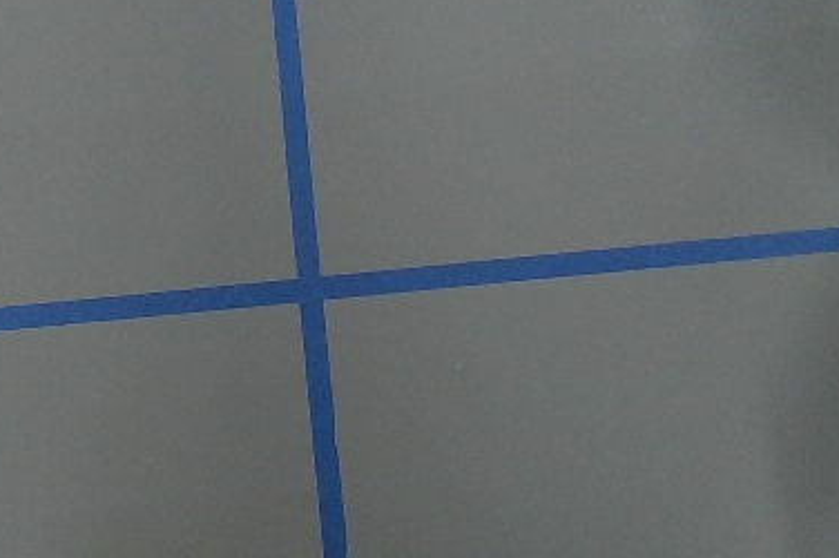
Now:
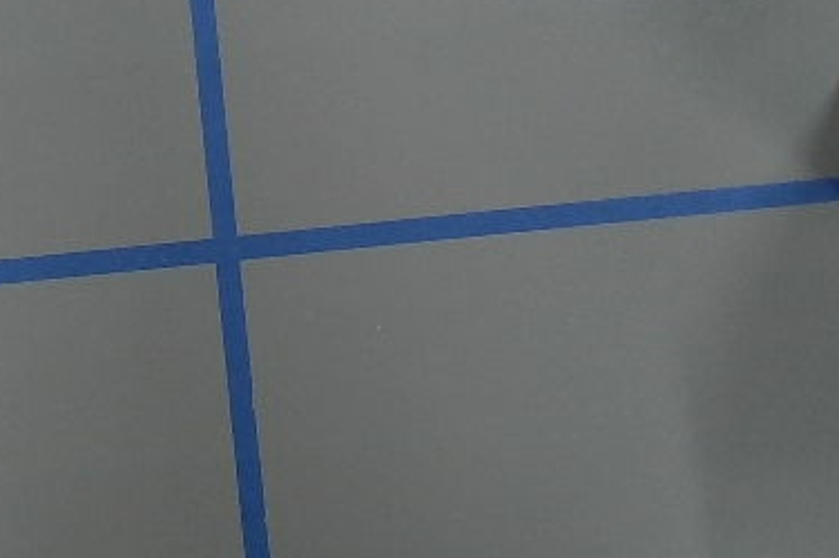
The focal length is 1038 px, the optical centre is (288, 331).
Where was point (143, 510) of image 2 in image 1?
[228, 544]
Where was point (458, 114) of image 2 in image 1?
[539, 158]
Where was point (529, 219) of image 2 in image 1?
[610, 261]
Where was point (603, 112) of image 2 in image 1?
[683, 156]
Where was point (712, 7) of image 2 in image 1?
[792, 53]
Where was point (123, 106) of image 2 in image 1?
[212, 150]
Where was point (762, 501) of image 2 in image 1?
out of view
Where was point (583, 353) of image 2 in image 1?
[665, 394]
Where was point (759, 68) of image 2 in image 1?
out of view
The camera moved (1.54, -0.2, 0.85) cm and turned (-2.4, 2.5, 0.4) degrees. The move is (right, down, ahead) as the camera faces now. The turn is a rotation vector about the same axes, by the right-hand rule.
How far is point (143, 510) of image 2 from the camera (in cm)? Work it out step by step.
In image 1: (228, 544)
Lens distortion: small
With the camera's turn undone = (228, 544) rotated by (2.4, -2.5, -0.4) degrees = (184, 500)
Disparity in x = 184 - 143 = 41 px
Pixels from centre = 184 - 288 = -104 px
Depth = (focal length · move right - pixels from centre · move ahead) / disparity = (1038 · 1.54 - (-104) · 0.85) / 41 = (1598.52 - (-88.4)) / 41 = 1686.92 / 41 = 41.1 cm
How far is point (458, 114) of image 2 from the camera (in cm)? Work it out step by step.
In image 1: (539, 158)
Lens distortion: small
With the camera's turn undone = (539, 158) rotated by (2.4, -2.5, -0.4) degrees = (492, 113)
Disparity in x = 492 - 458 = 34 px
Pixels from centre = 492 - 288 = 204 px
Depth = (focal length · move right - pixels from centre · move ahead) / disparity = (1038 · 1.54 - 204 · 0.85) / 34 = (1598.52 - 173.4) / 34 = 1425.12 / 34 = 41.9 cm
